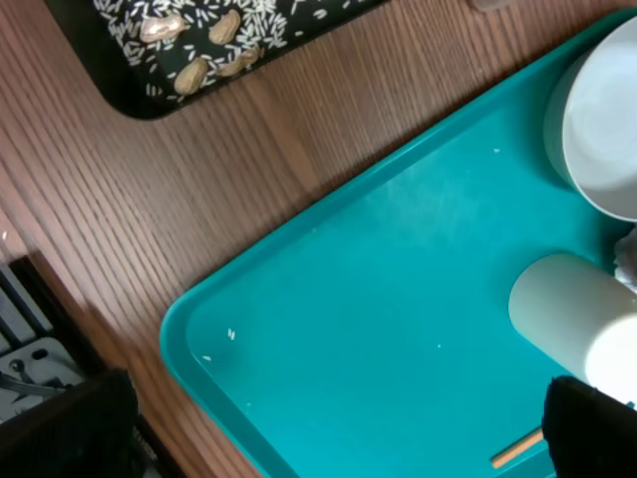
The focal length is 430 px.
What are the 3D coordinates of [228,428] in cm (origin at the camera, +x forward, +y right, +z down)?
(33.4, -6.9, 14.6)

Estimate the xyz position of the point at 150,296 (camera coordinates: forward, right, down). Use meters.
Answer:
(0.316, -0.120, 0.042)

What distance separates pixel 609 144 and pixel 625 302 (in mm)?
111

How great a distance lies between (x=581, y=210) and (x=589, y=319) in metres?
0.093

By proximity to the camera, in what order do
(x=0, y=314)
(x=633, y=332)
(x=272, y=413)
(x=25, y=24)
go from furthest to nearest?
(x=272, y=413) → (x=0, y=314) → (x=25, y=24) → (x=633, y=332)

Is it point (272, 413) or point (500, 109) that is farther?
point (272, 413)

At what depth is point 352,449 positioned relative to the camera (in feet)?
1.153

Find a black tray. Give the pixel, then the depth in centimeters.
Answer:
(209, 39), 26.5 centimeters

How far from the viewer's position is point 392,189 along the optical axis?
0.964 feet

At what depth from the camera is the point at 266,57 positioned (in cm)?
27.1

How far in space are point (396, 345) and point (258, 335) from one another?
10.4 cm

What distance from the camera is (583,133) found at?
28.0cm

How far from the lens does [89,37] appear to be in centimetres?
24.7

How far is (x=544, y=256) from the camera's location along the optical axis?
30.8 cm

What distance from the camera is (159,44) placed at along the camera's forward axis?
267 millimetres

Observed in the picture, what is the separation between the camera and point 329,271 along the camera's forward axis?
30.9 cm

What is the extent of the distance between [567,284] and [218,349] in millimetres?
249

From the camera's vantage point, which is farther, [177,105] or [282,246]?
[282,246]
